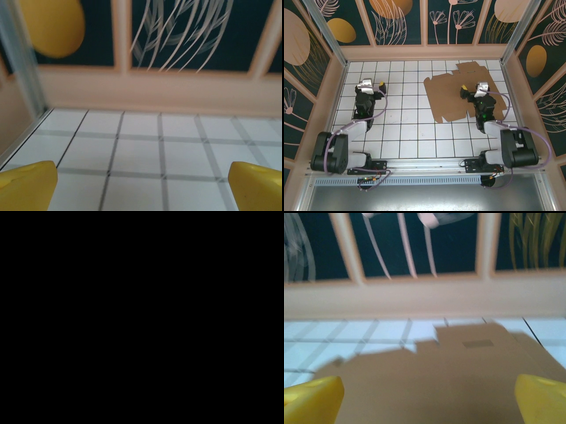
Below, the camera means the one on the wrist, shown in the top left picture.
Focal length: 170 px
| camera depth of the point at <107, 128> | 16.8 in |
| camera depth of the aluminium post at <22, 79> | 17.7 in |
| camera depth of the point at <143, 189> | 11.5 in |
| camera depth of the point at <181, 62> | 17.5 in |
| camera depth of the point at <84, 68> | 18.4 in |
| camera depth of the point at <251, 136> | 16.1 in |
